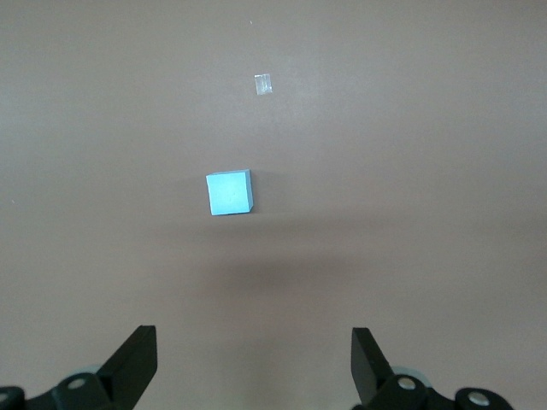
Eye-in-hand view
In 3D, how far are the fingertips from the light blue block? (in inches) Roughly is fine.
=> It's 14 in.
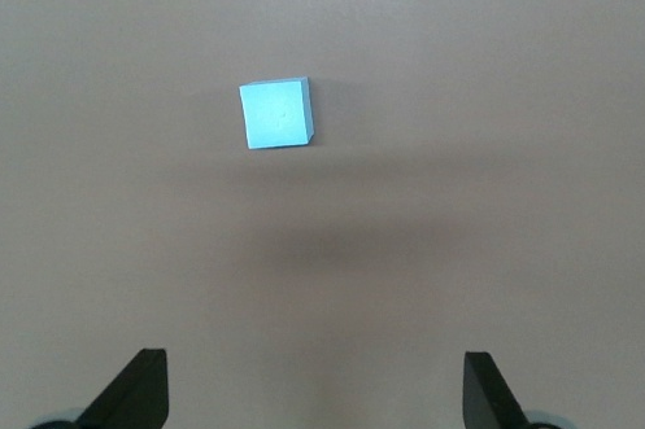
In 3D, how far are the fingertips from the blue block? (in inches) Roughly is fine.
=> It's 14 in.
